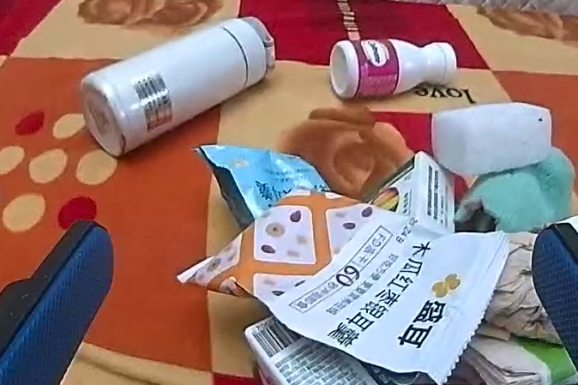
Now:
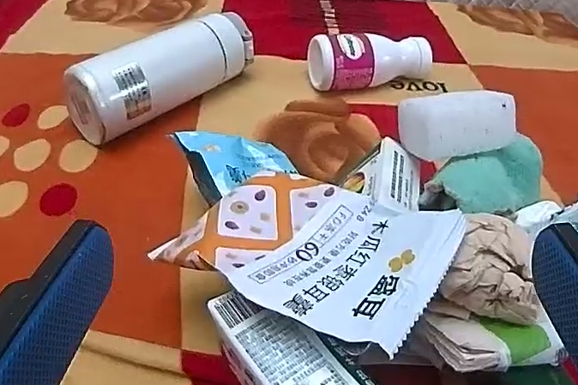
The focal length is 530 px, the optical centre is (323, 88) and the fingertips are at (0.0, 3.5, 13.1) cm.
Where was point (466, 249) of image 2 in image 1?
[509, 271]
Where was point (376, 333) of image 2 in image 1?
[424, 362]
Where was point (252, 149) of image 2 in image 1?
[280, 163]
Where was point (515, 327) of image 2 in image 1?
[554, 346]
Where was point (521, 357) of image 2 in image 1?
[561, 377]
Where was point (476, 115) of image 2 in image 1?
[513, 129]
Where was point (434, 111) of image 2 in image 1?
[471, 126]
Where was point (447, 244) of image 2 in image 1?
[492, 268]
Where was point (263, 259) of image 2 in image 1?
[303, 285]
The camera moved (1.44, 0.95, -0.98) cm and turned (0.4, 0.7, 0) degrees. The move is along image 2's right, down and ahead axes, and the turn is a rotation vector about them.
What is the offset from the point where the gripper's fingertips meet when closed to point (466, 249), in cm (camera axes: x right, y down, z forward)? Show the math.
In image 1: (509, 271)
Lens distortion: too large to triangulate
Depth by eye ≈ 21.6 cm
Right of the camera ≈ 6.2 cm
Down from the camera ≈ 7.0 cm
Offset = (right, down, depth) - fingertips = (6.2, 7.0, 21.6) - (0.0, 3.5, 13.1) = (6.2, 3.5, 8.5) cm
Would the fingertips close on that exact spot? no
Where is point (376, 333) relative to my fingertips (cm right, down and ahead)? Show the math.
In image 1: (424, 362)
Lens distortion: too large to triangulate
Depth by eye ≈ 17.4 cm
Right of the camera ≈ 1.9 cm
Down from the camera ≈ 8.7 cm
Offset = (right, down, depth) - fingertips = (1.9, 8.7, 17.4) - (0.0, 3.5, 13.1) = (1.9, 5.2, 4.3) cm
Would the fingertips close on that exact spot? no
